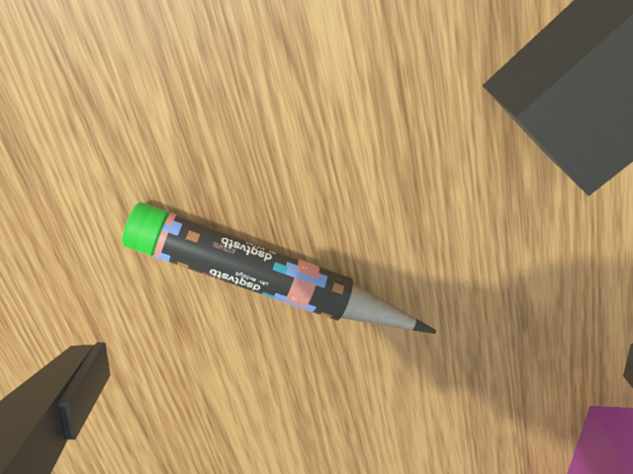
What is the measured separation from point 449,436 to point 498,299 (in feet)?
0.23

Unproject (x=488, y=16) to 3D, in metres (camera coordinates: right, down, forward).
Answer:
(0.051, -0.066, 0.177)

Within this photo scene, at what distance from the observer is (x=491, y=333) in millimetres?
229

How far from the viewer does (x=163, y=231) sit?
19.5cm

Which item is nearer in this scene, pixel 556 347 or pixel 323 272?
pixel 323 272

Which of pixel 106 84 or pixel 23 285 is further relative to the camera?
pixel 23 285

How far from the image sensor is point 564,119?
0.15 meters

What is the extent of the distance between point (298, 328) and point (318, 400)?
3.7cm

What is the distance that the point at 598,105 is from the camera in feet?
0.49

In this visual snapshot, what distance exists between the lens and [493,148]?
0.20m

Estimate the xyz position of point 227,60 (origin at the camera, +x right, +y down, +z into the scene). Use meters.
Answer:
(-0.028, -0.055, 0.184)

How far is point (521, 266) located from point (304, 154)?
8.9 cm

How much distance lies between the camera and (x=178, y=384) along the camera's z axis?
0.24 meters

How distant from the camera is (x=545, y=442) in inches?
9.99

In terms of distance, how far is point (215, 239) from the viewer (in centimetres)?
19.9

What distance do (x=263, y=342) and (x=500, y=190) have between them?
0.11m
